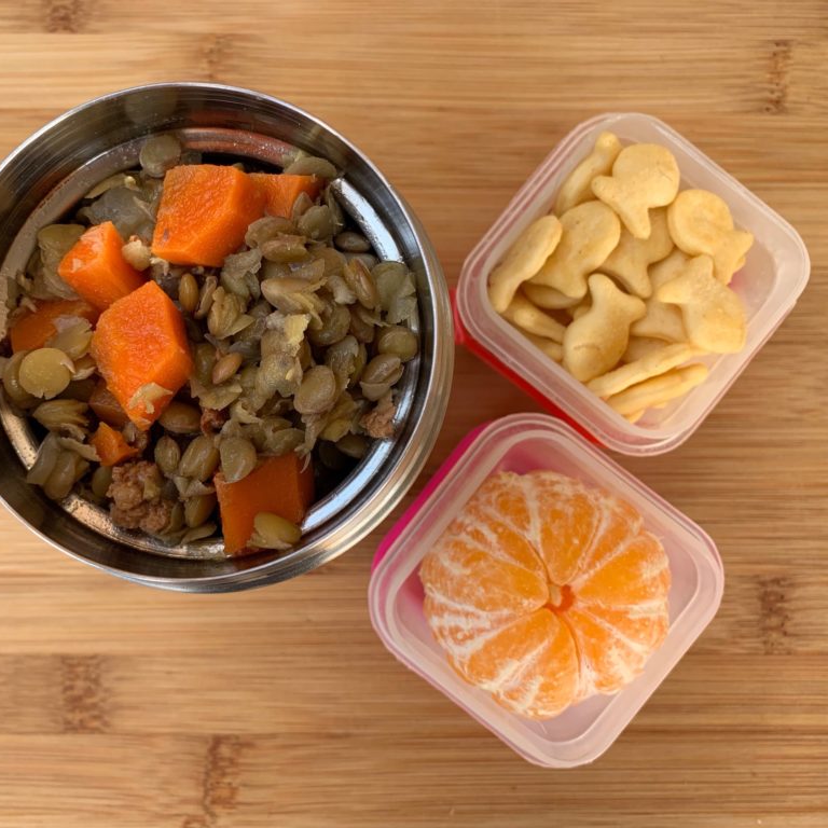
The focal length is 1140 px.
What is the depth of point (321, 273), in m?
0.19
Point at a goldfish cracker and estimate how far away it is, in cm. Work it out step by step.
Pixel: (640, 369)
Opposite edges: (592, 389), (692, 348)
Apparent size = sqrt((692 - 592)**2 + (389 - 348)**2) = 108 px
True size ~ 2.1 cm
Distance from the camera = focal length * true size / apparent size = 1140 * 2.1 / 108 = 22.2 cm
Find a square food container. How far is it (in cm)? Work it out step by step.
Pixel: (436, 516)
Opposite edges: (429, 487), (654, 686)
Apparent size = sqrt((654 - 429)**2 + (686 - 487)**2) = 300 px
True size ~ 6.1 cm
Distance from the camera = focal length * true size / apparent size = 1140 * 6.1 / 300 = 23.2 cm
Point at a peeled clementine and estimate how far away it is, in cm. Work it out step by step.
Pixel: (546, 591)
Opposite edges: (427, 555), (667, 631)
Apparent size = sqrt((667 - 427)**2 + (631 - 555)**2) = 252 px
True size ~ 4.8 cm
Distance from the camera = focal length * true size / apparent size = 1140 * 4.8 / 252 = 21.7 cm
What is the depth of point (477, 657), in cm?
21.6
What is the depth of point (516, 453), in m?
0.24
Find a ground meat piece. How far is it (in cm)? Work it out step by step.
Pixel: (138, 497)
Opposite edges: (125, 463), (151, 532)
Apparent size = sqrt((151 - 125)**2 + (532 - 463)**2) = 74 px
True size ~ 1.3 cm
Distance from the camera = focal length * true size / apparent size = 1140 * 1.3 / 74 = 20.0 cm
